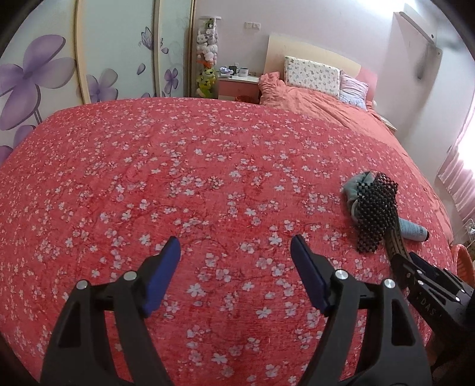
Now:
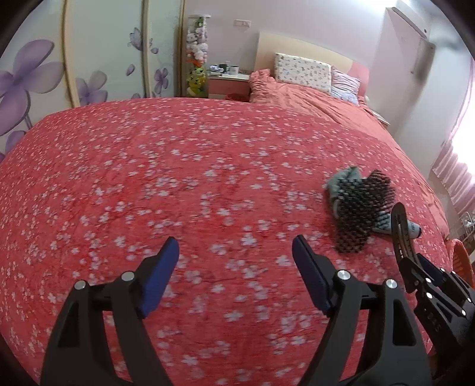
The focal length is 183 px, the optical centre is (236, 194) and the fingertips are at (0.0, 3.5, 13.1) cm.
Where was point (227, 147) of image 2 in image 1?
[249, 149]
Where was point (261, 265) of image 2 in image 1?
[287, 263]
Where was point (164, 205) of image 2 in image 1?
[191, 204]
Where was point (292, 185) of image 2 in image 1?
[312, 188]
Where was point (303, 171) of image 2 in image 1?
[322, 175]
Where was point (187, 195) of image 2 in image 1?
[213, 195]
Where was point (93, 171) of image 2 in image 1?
[111, 167]
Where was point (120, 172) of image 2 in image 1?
[141, 170]
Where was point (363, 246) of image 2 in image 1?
[378, 247]
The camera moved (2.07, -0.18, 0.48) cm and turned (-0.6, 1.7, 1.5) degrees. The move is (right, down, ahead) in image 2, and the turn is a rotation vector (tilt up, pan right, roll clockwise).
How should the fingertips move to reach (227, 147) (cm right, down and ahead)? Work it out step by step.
Same point in image 1: (249, 149)
Lens distortion: small
Without the rotation = (249, 149) rotated by (0.6, -1.7, -1.5) degrees = (242, 147)
Parallax in x = 242 - 227 = 15 px
Pixels from centre = 242 - 236 = 6 px
Depth = (focal length * move right - pixels from centre * move ahead) / parallax = (183 * 2.07 - 6 * 0.48) / 15 = (378.81 - 2.88) / 15 = 375.93 / 15 = 25.1 cm
Right of the camera: about -1.2 cm
Down from the camera: about -6.6 cm
From the fingertips = (right, down, depth) - fingertips = (-1.2, -6.6, 25.1) - (0.0, 3.5, 13.1) = (-1.2, -10.1, 12.0) cm
Between the fingers? no
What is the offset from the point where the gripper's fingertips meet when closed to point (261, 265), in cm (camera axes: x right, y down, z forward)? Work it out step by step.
Same point in image 1: (287, 263)
Lens distortion: too large to triangulate
Depth by eye: about 14.1 cm
Right of the camera: about 2.1 cm
Down from the camera: about 5.8 cm
From the fingertips = (right, down, depth) - fingertips = (2.1, 5.8, 14.1) - (0.0, 3.5, 13.1) = (2.1, 2.3, 1.0) cm
Between the fingers? no
